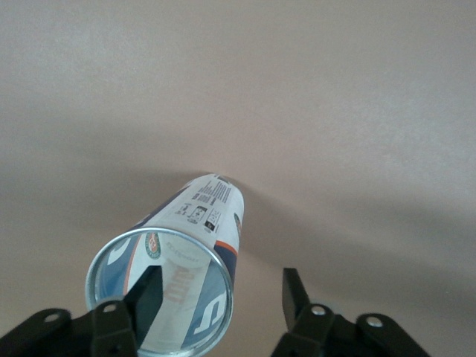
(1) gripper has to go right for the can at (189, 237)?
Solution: No
